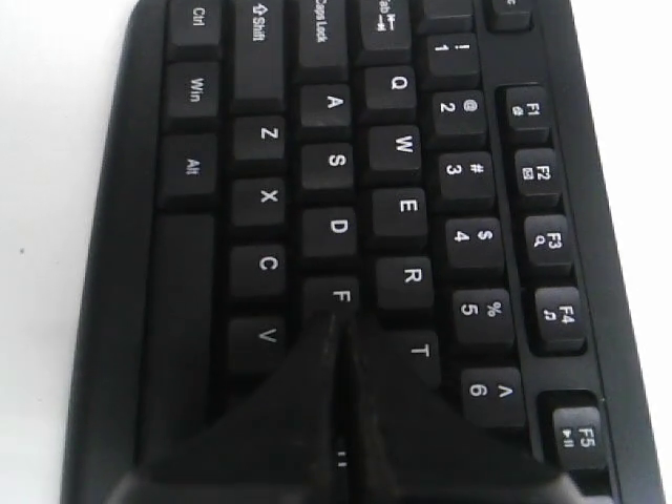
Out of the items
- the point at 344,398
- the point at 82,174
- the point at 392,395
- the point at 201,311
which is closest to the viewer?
the point at 392,395

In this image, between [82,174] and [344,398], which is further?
[82,174]

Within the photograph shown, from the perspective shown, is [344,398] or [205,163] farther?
[205,163]

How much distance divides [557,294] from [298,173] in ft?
0.244

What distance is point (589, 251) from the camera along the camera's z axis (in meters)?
0.137

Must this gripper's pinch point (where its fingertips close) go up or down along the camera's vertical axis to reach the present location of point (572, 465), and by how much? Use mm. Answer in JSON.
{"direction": "down", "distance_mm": 20}

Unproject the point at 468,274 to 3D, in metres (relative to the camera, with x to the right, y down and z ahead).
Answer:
(0.035, 0.011, 0.135)

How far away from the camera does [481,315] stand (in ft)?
0.429

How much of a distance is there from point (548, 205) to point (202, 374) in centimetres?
10.1

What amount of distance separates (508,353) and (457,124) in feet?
0.207

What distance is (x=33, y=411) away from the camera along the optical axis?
0.146m

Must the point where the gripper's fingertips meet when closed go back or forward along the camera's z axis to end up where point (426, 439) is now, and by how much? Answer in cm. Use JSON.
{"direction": "back", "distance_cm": 5.5}

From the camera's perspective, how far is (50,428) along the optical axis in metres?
0.144

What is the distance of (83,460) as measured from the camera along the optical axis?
12.9 centimetres

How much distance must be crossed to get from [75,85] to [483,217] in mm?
138

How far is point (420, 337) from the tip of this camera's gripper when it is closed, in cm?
2.3

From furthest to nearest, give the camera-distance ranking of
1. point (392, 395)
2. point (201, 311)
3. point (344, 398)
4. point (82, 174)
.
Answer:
1. point (82, 174)
2. point (201, 311)
3. point (344, 398)
4. point (392, 395)

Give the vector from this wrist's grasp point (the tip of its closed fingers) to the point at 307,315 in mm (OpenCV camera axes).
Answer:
(-9, -12, 12)

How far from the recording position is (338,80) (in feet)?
0.500

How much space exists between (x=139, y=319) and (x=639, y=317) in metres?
0.140

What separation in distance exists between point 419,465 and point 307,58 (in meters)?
0.124

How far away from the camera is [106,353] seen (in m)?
0.135

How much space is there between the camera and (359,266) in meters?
0.137

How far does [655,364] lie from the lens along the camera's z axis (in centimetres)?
14.7

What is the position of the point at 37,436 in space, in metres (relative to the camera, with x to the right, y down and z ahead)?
(-0.082, 0.056, 0.144)

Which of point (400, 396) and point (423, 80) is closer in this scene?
point (400, 396)

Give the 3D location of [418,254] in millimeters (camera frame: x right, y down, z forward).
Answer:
(22, 6, 137)
